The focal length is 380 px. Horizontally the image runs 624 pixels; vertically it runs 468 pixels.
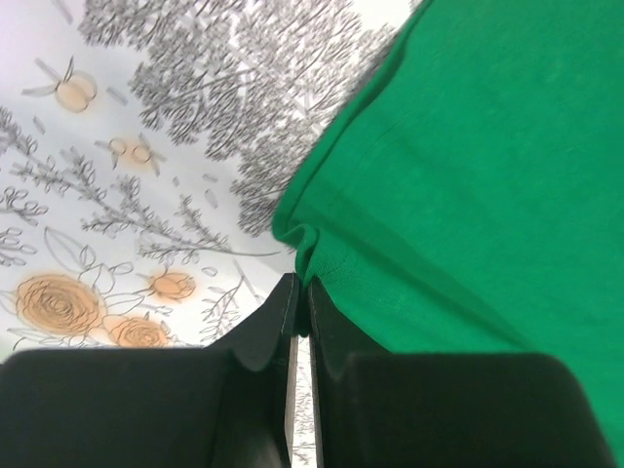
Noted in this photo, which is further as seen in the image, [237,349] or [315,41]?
[315,41]

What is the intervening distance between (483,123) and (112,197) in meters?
0.161

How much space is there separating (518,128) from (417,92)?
2.07 inches

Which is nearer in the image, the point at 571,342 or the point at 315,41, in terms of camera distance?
the point at 315,41

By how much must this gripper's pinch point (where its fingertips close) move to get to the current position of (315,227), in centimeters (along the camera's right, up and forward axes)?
(0.6, 2.3, 2.8)

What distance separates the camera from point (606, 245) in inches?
8.15

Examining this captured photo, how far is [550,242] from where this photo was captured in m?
0.203

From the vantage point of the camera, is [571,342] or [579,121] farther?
[571,342]

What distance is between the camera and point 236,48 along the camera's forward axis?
137 millimetres

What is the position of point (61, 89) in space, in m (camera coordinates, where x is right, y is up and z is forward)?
(-0.088, 0.054, 0.137)

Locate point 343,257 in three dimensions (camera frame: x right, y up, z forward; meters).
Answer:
(0.019, -0.010, 0.184)

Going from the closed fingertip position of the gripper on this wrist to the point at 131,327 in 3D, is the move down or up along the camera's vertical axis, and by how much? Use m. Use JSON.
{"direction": "down", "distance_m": 0.029}

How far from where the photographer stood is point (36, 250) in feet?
0.555

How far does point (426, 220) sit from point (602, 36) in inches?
3.85

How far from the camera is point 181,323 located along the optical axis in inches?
7.91

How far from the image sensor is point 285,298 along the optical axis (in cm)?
11.4

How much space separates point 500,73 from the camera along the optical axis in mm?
152

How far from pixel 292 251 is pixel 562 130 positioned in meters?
0.134

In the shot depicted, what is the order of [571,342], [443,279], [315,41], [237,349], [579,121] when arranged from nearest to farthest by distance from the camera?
1. [237,349]
2. [315,41]
3. [579,121]
4. [443,279]
5. [571,342]

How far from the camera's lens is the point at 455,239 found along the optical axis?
191 mm

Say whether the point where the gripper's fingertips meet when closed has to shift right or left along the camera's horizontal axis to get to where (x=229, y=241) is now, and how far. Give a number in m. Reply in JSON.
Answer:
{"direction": "left", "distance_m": 0.033}

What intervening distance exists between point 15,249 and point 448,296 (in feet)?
0.697

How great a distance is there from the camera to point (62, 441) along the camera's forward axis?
1.14 inches

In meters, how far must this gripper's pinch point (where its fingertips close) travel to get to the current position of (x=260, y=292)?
0.052

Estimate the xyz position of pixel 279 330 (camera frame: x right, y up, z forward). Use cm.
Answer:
(-0.6, -2.2, 9.0)

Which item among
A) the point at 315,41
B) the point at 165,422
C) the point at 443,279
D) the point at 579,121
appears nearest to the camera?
the point at 165,422

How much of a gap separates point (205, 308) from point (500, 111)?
0.166 m
